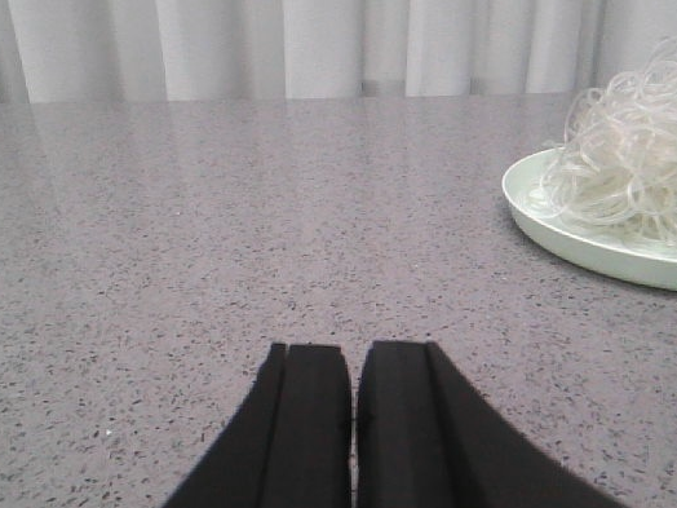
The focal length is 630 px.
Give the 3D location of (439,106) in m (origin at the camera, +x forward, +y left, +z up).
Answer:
(0.631, -0.102, 0.148)

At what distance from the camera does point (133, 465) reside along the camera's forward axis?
0.693 ft

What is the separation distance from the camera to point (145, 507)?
0.20 meters

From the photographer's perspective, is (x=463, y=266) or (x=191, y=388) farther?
(x=463, y=266)

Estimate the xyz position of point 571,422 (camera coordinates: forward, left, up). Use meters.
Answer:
(0.218, -0.080, -0.058)

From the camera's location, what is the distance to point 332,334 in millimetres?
274

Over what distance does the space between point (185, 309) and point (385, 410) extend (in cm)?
21.7

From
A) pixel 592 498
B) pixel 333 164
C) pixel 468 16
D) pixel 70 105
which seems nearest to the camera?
pixel 592 498

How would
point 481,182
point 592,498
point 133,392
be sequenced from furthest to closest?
1. point 481,182
2. point 133,392
3. point 592,498

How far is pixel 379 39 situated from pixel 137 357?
1.744 feet

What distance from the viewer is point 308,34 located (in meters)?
0.66

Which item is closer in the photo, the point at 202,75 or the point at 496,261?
the point at 496,261

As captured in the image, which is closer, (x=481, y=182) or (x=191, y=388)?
(x=191, y=388)

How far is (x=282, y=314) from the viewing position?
291 mm

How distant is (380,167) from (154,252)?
0.19 m

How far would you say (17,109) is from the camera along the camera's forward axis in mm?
687

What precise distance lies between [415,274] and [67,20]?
21.68 inches

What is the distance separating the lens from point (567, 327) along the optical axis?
270 millimetres

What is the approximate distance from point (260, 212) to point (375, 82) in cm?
37.5

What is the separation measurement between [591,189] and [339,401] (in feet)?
0.90

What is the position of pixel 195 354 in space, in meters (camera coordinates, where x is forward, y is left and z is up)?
(0.265, 0.059, -0.042)

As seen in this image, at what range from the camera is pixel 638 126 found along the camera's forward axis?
1.037ft

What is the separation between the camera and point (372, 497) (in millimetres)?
80
